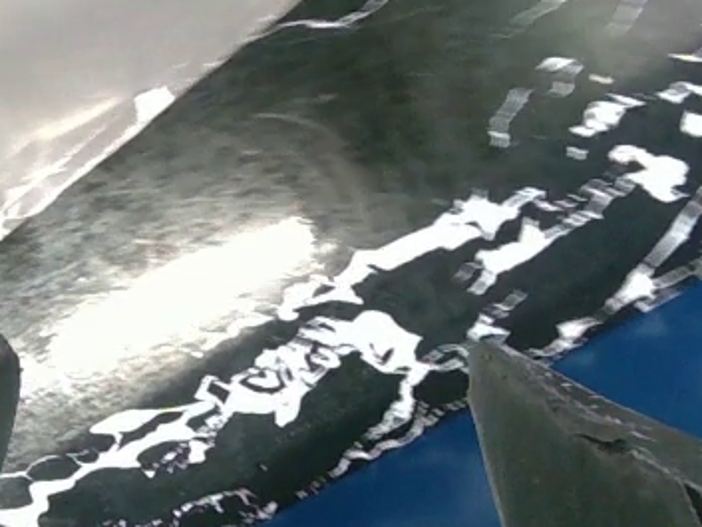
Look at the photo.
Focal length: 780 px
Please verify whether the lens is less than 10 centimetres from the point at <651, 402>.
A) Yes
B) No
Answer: B
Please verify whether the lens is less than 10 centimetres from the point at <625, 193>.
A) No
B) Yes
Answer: A
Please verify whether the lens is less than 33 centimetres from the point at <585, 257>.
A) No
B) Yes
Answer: B
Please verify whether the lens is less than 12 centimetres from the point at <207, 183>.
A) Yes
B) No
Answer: B
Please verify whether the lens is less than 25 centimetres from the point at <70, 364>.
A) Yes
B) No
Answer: A
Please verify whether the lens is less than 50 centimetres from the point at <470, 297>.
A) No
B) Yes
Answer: B
